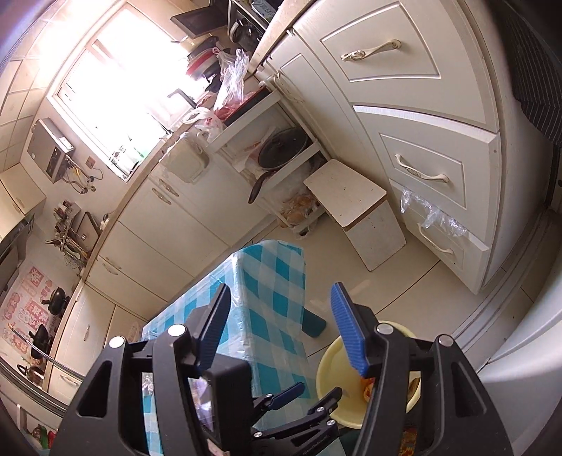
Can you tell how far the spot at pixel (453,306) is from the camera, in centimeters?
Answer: 45.0 cm
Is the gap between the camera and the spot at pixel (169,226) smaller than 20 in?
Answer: No
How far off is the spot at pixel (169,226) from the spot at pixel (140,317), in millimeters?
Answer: 979 mm
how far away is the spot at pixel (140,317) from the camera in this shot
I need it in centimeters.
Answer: 144.9 cm
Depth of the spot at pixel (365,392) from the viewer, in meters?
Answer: 0.413 m
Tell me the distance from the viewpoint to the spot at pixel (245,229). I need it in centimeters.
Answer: 126.5 cm
